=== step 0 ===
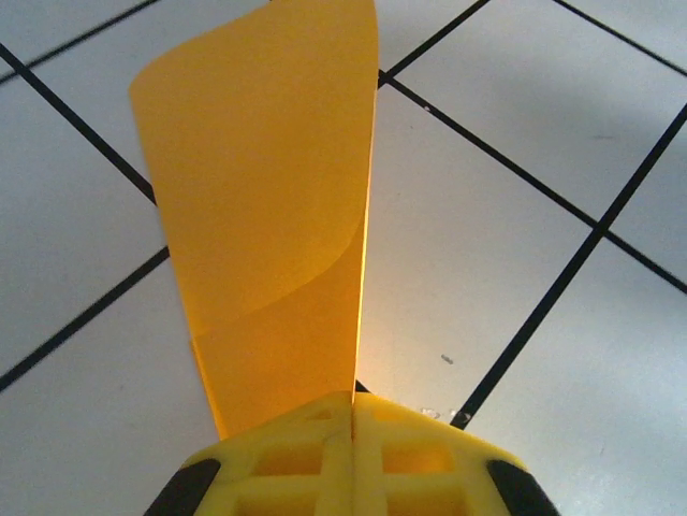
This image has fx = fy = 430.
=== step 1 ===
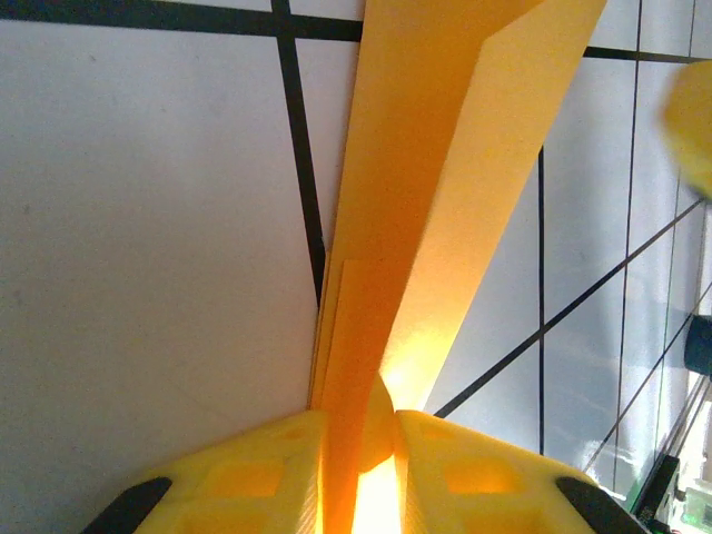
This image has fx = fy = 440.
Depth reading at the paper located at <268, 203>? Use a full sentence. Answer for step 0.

The distance between the lens and the paper located at <268, 203> is 14.3 centimetres.

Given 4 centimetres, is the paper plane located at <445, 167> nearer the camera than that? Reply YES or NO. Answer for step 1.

NO

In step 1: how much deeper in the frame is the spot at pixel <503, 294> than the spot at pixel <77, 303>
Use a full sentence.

The extra depth of the spot at pixel <503, 294> over the spot at pixel <77, 303> is 8.3 centimetres.

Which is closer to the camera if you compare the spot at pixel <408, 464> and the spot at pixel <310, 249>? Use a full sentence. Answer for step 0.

The nearer to the camera, of the spot at pixel <408, 464> and the spot at pixel <310, 249>, is the spot at pixel <408, 464>.

